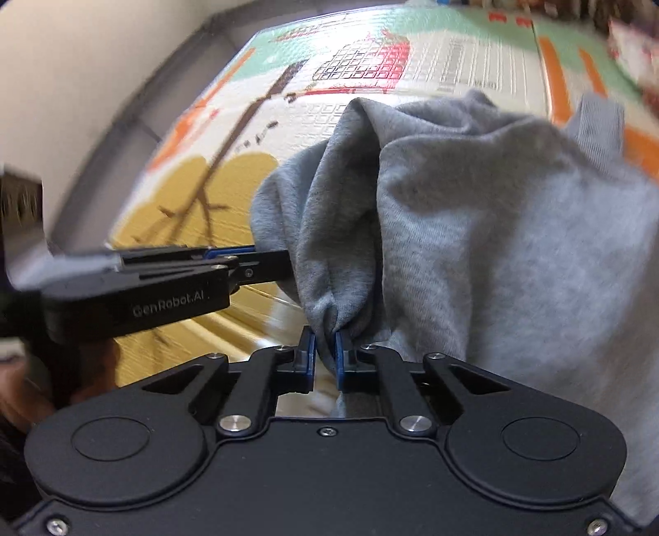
the surface at [299, 128] distance to camera: 35.7cm
the surface at [135, 222] farther than the surface at [131, 349] by: 12.2cm
the surface at [340, 82] distance from viewpoint: 37.7cm
the surface at [185, 397] distance from lens: 6.1cm
the surface at [413, 497] distance from lens: 3.8cm
estimated 3D distance, the surface at [172, 136] to the surface at [299, 128]: 30.8cm
the surface at [172, 136] depth value: 49.8cm
